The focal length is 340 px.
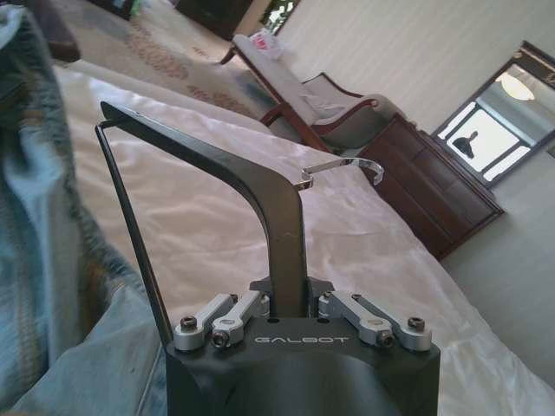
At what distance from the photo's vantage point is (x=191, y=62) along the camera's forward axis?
3.133 metres

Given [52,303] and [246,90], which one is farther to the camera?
[246,90]

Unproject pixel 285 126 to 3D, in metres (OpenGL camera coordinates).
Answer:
(0.126, 0.888, -3.573)

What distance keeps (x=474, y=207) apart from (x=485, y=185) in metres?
0.473

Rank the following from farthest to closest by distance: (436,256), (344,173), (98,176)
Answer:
(436,256) → (344,173) → (98,176)

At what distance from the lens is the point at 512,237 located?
2.732 m

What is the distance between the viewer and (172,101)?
1.253 meters

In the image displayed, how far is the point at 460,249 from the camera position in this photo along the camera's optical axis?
2.955 metres

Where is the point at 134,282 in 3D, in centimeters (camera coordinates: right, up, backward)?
(-14.7, -7.7, -35.7)

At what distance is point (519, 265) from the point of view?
106.33 inches

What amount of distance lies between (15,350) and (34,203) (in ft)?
0.459

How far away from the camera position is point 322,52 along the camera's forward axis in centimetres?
377.3

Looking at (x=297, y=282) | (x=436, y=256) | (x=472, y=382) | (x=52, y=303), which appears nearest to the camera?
(x=297, y=282)

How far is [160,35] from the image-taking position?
3.103 meters

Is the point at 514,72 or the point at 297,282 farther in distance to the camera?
the point at 514,72

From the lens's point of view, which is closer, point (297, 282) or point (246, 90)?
point (297, 282)

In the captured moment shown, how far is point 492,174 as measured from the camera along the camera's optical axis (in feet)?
9.158

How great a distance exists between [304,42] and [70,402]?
422.8 centimetres

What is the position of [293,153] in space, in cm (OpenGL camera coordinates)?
(6.6, 18.9, -113.5)

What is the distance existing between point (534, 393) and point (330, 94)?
3.133 metres

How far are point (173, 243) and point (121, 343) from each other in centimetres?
24.8

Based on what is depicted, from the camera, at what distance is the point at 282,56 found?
386.9 cm

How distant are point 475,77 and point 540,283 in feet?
5.824
